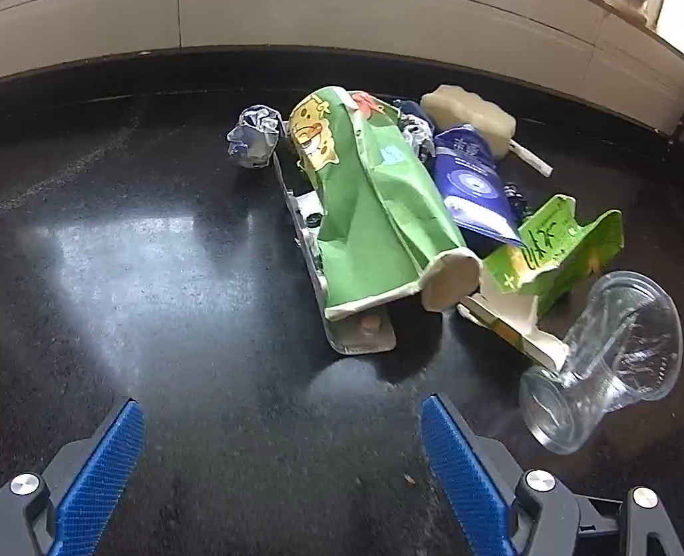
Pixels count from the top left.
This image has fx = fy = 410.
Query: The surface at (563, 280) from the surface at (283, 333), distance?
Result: about 6.3 inches
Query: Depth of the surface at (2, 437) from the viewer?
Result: about 4.7 inches
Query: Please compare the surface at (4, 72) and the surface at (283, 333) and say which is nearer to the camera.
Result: the surface at (283, 333)
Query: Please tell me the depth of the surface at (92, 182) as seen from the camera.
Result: about 9.0 inches
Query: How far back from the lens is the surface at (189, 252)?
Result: about 8.0 inches
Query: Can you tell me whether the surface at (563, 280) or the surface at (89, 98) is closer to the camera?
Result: the surface at (563, 280)
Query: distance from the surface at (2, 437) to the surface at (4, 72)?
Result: about 14.3 inches
